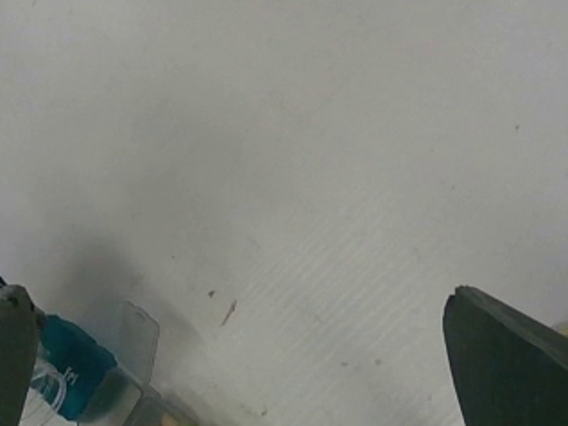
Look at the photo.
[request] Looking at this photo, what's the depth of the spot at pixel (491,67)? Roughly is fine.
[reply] approximately 36cm
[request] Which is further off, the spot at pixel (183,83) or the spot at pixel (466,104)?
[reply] the spot at pixel (183,83)
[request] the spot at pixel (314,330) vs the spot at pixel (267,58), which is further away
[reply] the spot at pixel (267,58)
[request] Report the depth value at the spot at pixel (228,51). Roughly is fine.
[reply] approximately 44cm
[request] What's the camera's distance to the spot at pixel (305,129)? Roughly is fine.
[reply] approximately 39cm
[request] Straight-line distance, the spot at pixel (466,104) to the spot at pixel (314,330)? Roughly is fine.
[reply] approximately 14cm
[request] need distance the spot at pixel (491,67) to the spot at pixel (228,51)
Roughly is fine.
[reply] approximately 16cm
